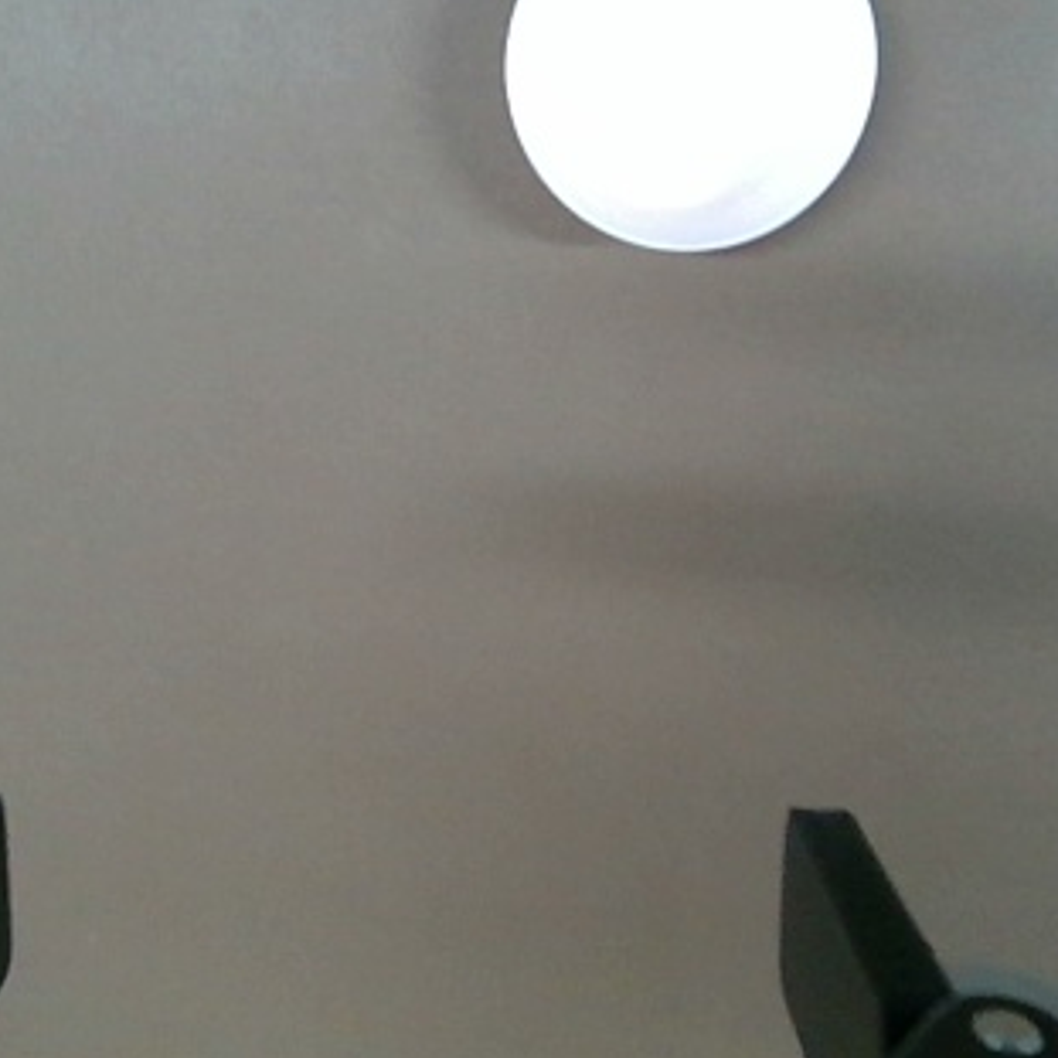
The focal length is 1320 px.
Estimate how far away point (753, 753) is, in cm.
51.3
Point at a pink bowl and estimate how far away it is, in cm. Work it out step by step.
Position in the image: (692, 62)
Edge pixels: (505, 62), (875, 62)
Size in the image = 875 - 505 = 370 px
Actual size ≈ 12.2 cm
Depth = focal length * actual size / size in the image = 1320 * 12.2 / 370 = 43.5 cm
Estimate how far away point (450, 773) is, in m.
0.518
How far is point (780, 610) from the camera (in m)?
0.502
